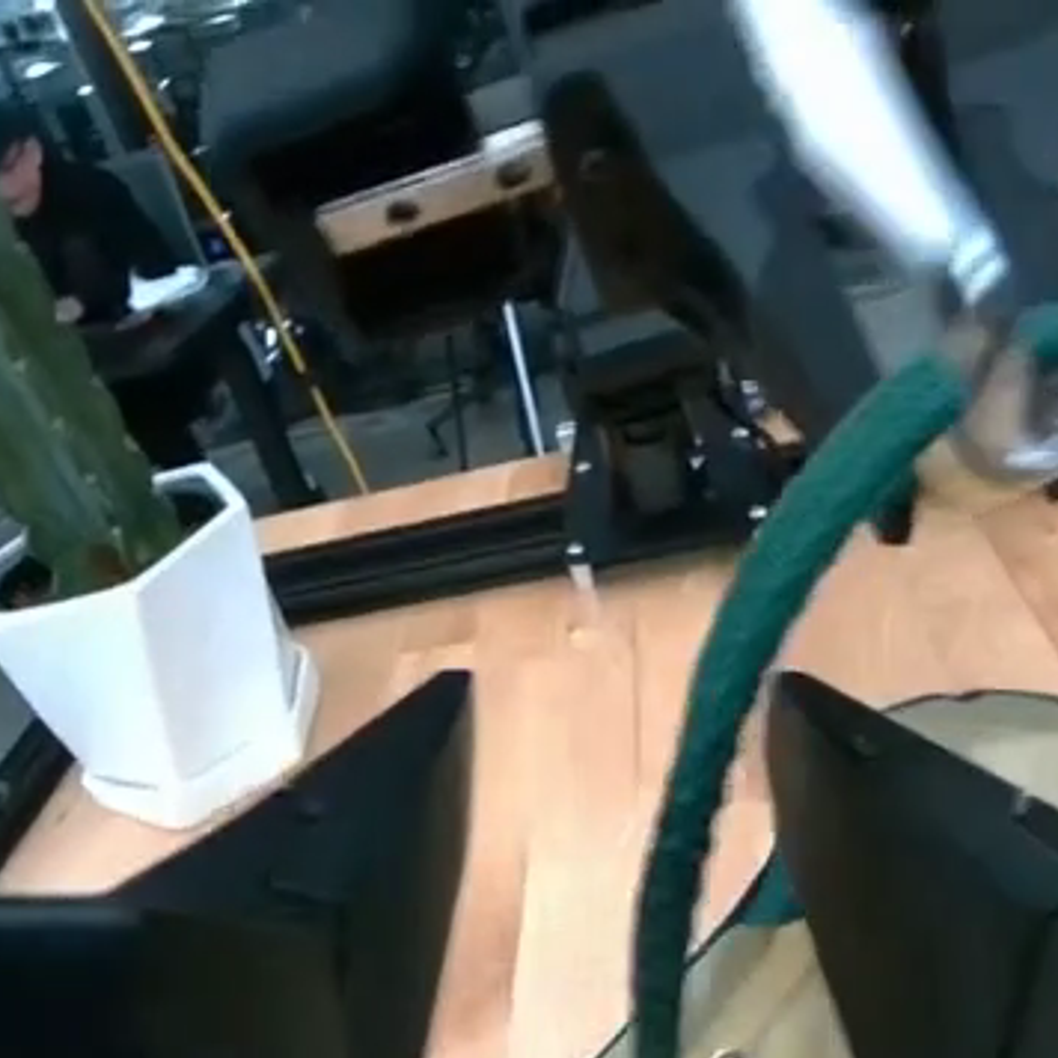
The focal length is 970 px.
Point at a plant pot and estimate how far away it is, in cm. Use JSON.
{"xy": [164, 643], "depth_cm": 44.3}
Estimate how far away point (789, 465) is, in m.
0.586
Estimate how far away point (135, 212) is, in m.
2.625
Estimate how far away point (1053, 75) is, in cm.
14.2
